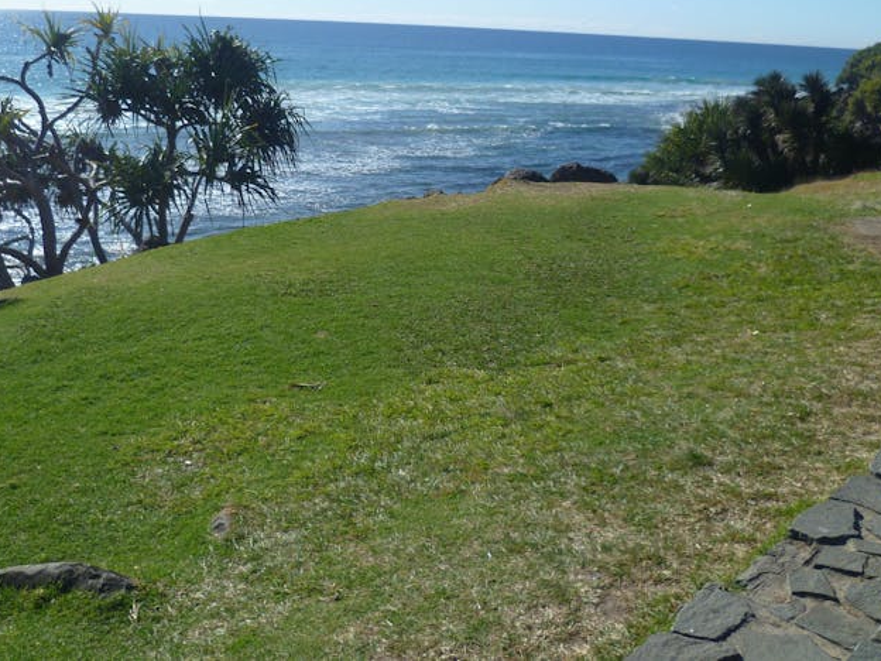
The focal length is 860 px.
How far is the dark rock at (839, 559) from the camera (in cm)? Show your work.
Endpoints: (814, 556), (865, 568)
True size ≈ 30.3 cm
Size in pixels = √((865 - 814)² + (568 - 556)²) = 52 px
Depth = focal length × true size / size in pixels = 860 × 30.3 / 52 = 501.1 cm
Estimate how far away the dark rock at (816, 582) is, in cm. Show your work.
Endpoints: (788, 581), (834, 588)
True size ≈ 26.0 cm
Size in pixels = √((834 - 788)² + (588 - 581)²) = 47 px
Depth = focal length × true size / size in pixels = 860 × 26.0 / 47 = 475.7 cm
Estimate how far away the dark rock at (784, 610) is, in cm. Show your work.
Endpoints: (769, 611), (804, 607)
True size ≈ 19.2 cm
Size in pixels = √((804 - 769)² + (611 - 607)²) = 35 px
Depth = focal length × true size / size in pixels = 860 × 19.2 / 35 = 471.8 cm
